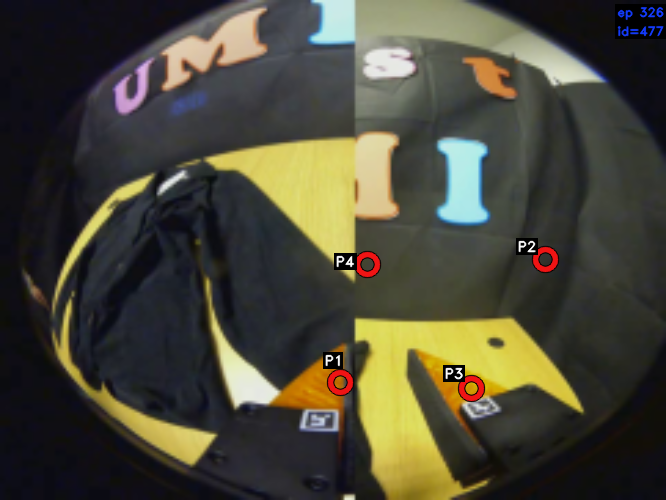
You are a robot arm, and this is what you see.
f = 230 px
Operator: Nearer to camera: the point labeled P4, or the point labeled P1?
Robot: the point labeled P1
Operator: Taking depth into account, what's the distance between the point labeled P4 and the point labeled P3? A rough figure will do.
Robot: around 635 mm
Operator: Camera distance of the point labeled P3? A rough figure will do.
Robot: around 65 mm
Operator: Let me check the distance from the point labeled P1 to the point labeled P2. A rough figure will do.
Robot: around 866 mm
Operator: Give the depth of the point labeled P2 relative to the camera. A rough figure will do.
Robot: around 539 mm
